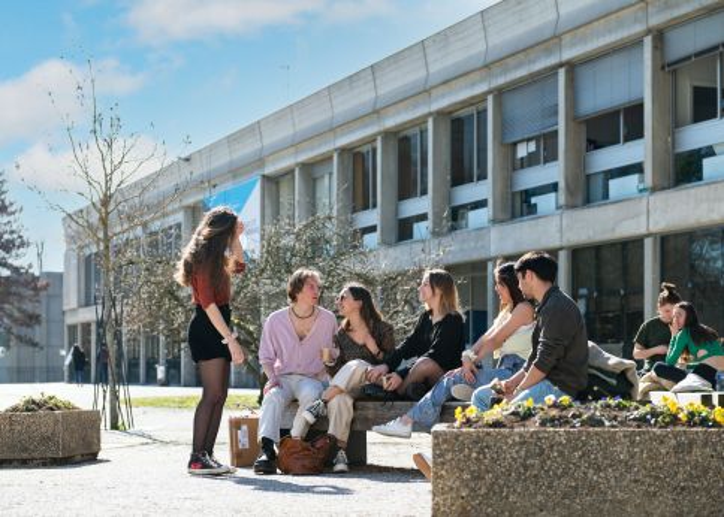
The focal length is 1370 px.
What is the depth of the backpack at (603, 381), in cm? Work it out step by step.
Endpoints: (579, 394), (632, 394)
True size ≈ 33.4 cm
Size in pixels = 632 − 579 = 53 px
Distance from the camera = focal length × true size / size in pixels = 1370 × 33.4 / 53 = 863.4 cm
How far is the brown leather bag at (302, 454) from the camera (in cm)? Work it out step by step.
Endpoints: (277, 455), (332, 454)
True size ≈ 38.5 cm
Size in pixels = √((332 − 277)² + (455 − 454)²) = 55 px
Distance from the camera = focal length × true size / size in pixels = 1370 × 38.5 / 55 = 959.0 cm
